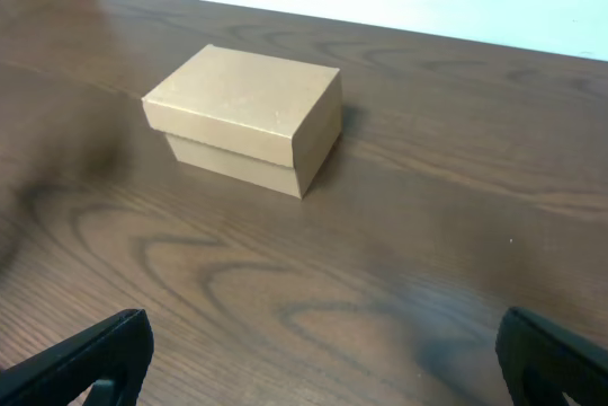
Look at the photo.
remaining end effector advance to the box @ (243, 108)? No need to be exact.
The box @ (243, 108) is 0.33 m ahead.

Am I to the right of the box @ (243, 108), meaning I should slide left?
yep

